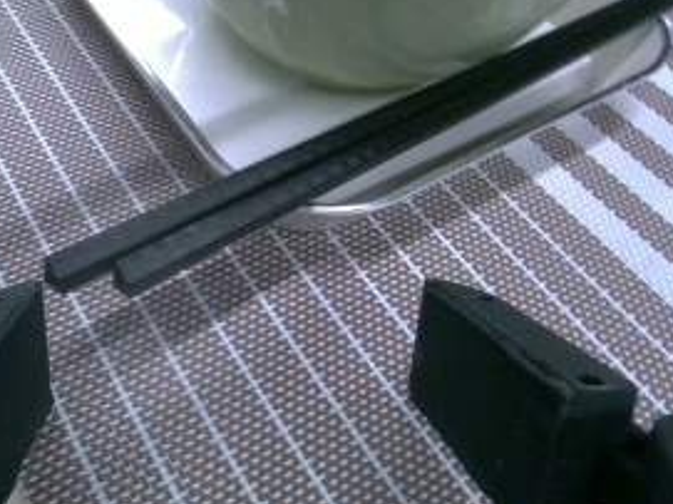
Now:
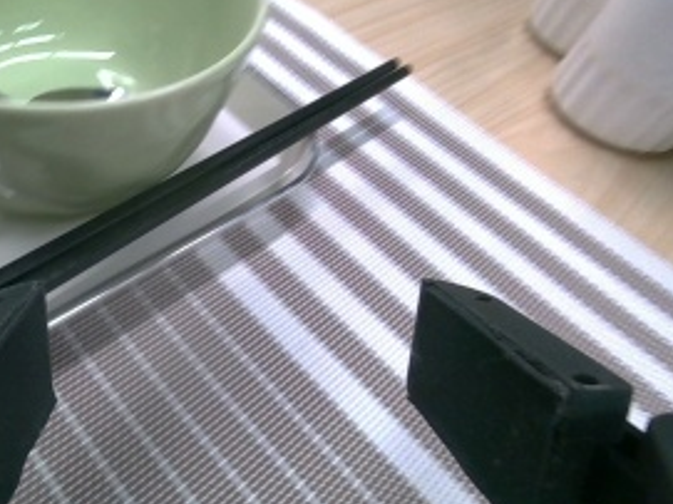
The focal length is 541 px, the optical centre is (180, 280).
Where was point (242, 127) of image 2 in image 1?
[544, 21]
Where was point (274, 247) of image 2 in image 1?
[594, 154]
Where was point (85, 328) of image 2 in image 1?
[392, 217]
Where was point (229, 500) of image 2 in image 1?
hidden
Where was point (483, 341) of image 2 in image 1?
on the gripper
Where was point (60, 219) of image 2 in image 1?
[353, 100]
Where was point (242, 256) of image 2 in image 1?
[557, 160]
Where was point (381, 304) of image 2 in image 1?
out of view
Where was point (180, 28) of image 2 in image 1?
out of view
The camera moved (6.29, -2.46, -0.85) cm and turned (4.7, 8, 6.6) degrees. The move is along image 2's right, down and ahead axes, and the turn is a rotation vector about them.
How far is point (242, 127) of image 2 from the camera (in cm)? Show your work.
Same point in image 1: (544, 21)
Lens distortion: small
With the camera's turn undone = (544, 21) rotated by (-4.7, -8, -6.6) degrees = (407, 59)
Shift in x = 407 - 242 = 165 px
Pixels from centre = 407 - 180 = 227 px
Depth = (focal length × move right - pixels from centre × move ahead) / shift = (541 × 6.29 - 227 × (-0.85)) / 165 = (3402.89 - (-192.95)) / 165 = 3595.84 / 165 = 21.8 cm
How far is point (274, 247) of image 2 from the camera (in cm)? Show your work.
Same point in image 1: (594, 154)
Lens distortion: small
With the camera's turn undone = (594, 154) rotated by (-4.7, -8, -6.6) degrees = (467, 171)
Shift in x = 467 - 274 = 193 px
Pixels from centre = 467 - 180 = 287 px
Depth = (focal length × move right - pixels from centre × move ahead) / shift = (541 × 6.29 - 287 × (-0.85)) / 193 = (3402.89 - (-243.95)) / 193 = 3646.84 / 193 = 18.9 cm
